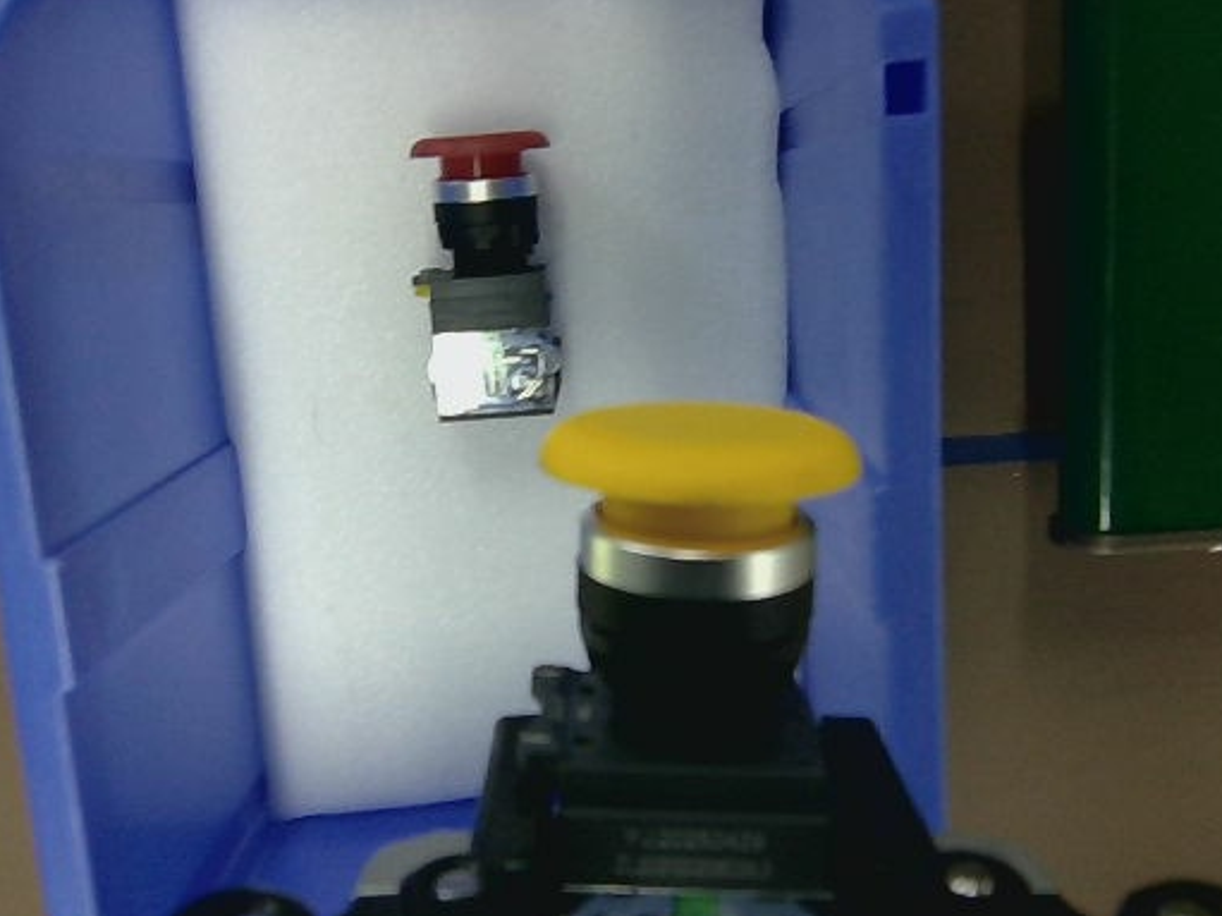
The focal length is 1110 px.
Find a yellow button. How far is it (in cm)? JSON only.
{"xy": [685, 472], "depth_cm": 13.6}
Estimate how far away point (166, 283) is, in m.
0.309
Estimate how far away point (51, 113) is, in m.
0.256
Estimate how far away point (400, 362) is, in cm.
33.9
